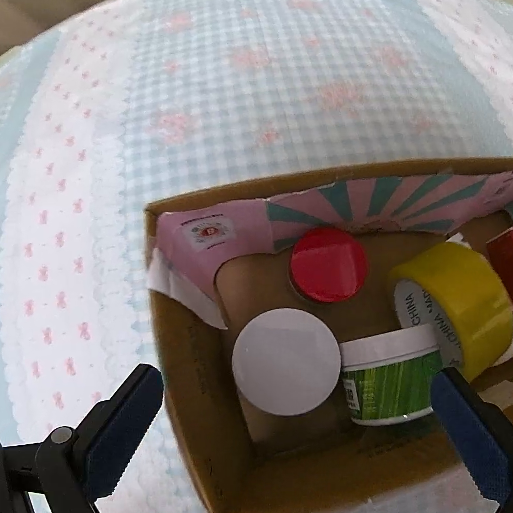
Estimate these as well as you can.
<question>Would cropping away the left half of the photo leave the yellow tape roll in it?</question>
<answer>yes</answer>
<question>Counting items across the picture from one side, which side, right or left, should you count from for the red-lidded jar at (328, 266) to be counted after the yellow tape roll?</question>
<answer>right</answer>
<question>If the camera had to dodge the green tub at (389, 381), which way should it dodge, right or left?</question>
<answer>left</answer>
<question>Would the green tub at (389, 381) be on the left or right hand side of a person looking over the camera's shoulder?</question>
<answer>right</answer>
